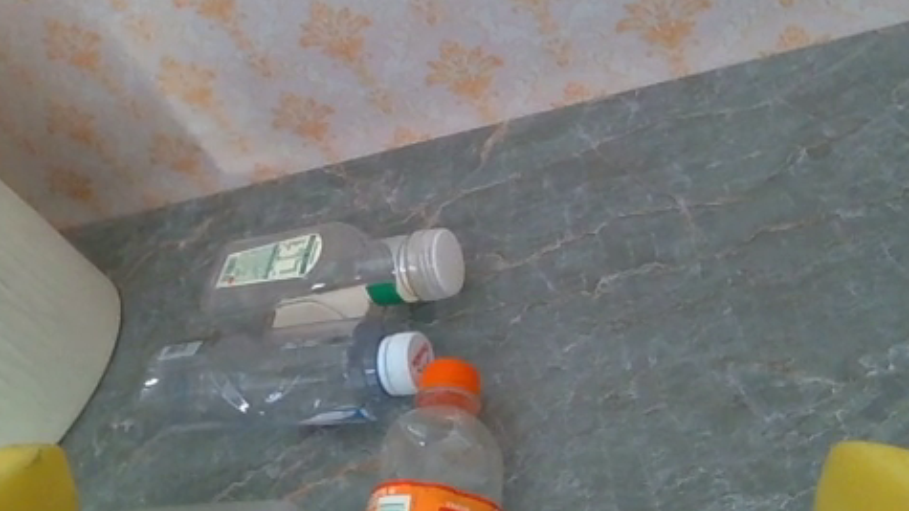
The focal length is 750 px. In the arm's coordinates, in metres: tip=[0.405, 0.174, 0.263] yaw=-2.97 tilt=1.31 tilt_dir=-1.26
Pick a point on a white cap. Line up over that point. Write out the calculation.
White cap: at (406, 355)
Where the gripper would land: below the image
Error right in the image ≈ -0.121 m
Error up in the image ≈ 0.181 m
Image right, in the arm's axes = (cos(yaw), sin(yaw)) = (cos(-2.97), sin(-2.97)) = (-0.985, -0.171)
Image up, in the arm's axes = (-sin(yaw), cos(yaw)) = (0.171, -0.985)
Move = error right × image right + error up × image up = -0.121 × (-0.985, -0.171) + 0.181 × (0.171, -0.985) = (0.150, -0.158) m
Target = tip + move = (0.405, 0.174) + (0.150, -0.158) = (0.555, 0.016) m
Length of the move = √(0.150² + (-0.158)²) = 0.218 m
Lined up to begin with (within 0.02 m)? 0.218 ≥ 0.02, so no
